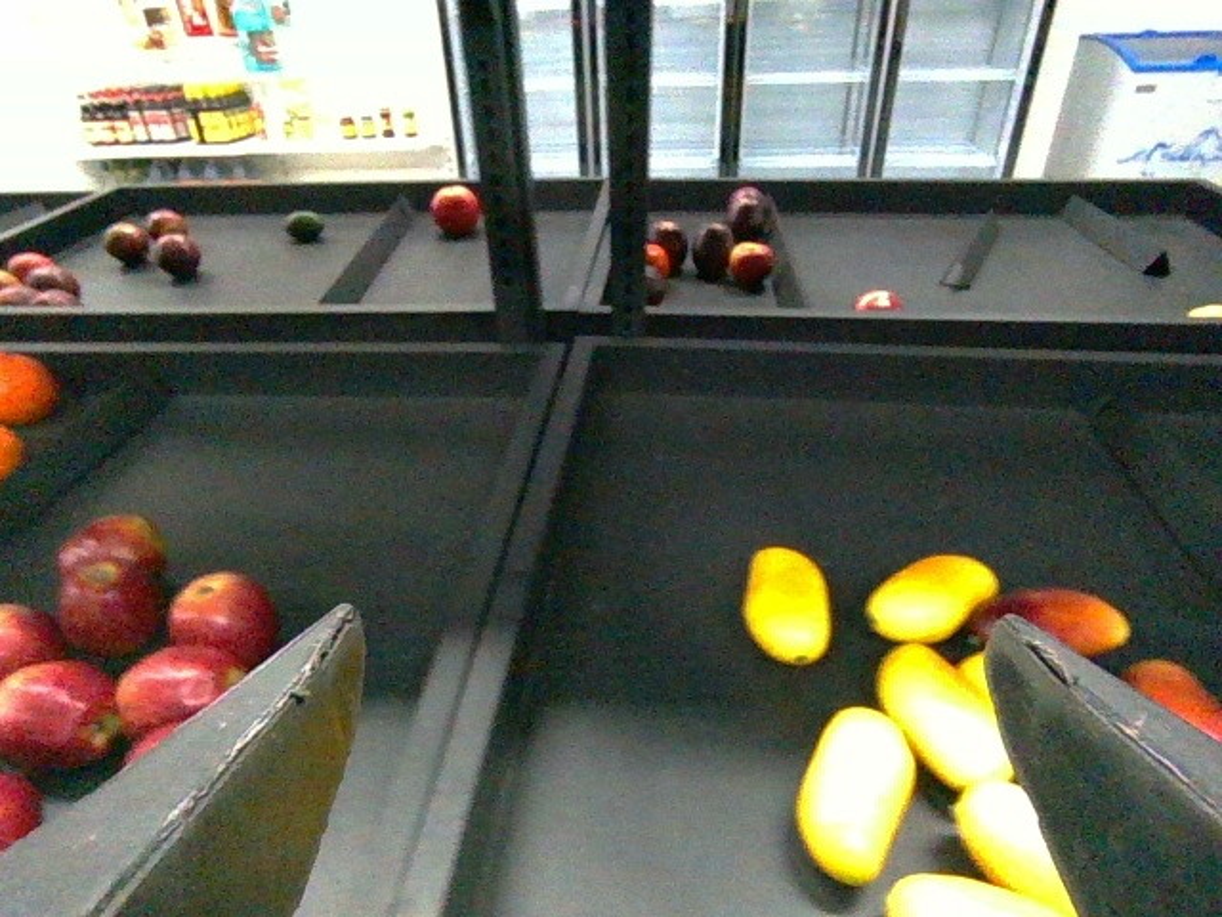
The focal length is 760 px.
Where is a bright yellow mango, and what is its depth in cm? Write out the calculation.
Position in the image: (787, 610)
Endpoints: (743, 605), (829, 605)
Apparent size = 829 - 743 = 86 px
Physical size ≈ 6.9 cm
Distance = focal length × physical size / apparent size = 760 × 6.9 / 86 = 61.0 cm
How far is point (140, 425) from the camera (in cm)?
94.9
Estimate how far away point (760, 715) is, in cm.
57.1
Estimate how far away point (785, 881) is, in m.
0.47
